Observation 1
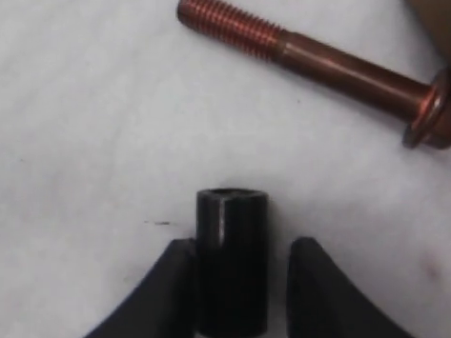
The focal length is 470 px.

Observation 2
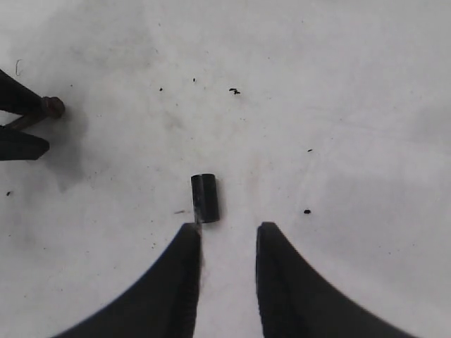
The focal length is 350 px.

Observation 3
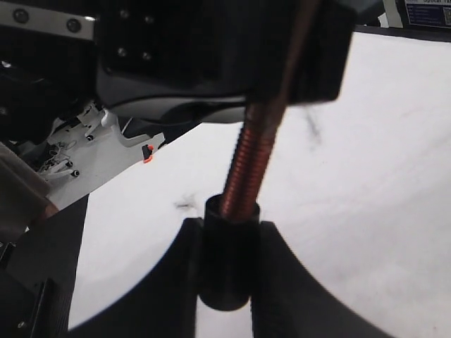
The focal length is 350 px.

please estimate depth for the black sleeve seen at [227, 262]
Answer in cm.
about 9.8 centimeters
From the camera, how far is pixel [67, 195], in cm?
about 261.8 centimeters
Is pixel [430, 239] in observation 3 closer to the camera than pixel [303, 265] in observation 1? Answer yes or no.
no
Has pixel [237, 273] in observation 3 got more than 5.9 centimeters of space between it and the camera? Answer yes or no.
yes
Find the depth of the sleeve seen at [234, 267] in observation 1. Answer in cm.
about 10.3 centimeters
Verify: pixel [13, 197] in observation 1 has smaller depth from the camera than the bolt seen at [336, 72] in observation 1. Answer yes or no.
no
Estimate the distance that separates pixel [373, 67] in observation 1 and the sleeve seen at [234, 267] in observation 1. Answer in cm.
about 5.5 centimeters
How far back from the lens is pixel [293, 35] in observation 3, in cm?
about 7.3 centimeters
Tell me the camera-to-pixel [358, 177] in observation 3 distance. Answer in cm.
about 35.9 centimeters
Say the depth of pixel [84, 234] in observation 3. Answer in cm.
about 55.6 centimeters
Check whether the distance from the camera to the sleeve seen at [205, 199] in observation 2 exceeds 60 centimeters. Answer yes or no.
no
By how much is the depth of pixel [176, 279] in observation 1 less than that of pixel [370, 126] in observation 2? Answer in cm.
15.8 centimeters
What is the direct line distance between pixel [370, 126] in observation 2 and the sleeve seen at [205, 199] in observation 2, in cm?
about 13.1 centimeters
